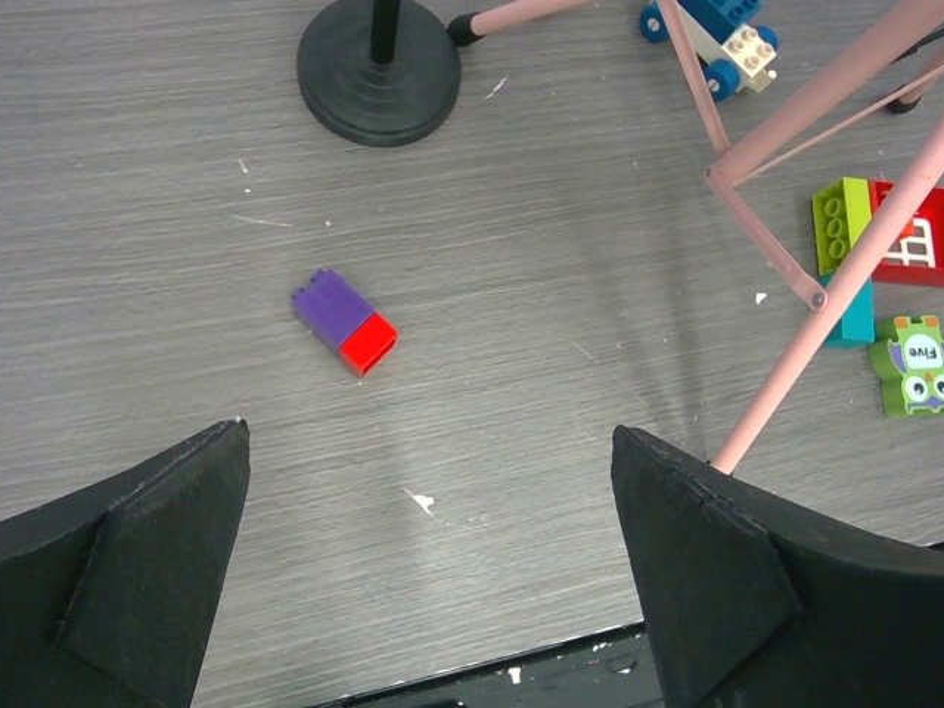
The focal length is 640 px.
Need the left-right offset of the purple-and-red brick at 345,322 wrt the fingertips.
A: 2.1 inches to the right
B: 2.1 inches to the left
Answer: B
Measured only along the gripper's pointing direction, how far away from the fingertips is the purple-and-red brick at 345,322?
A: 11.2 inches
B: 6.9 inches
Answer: B
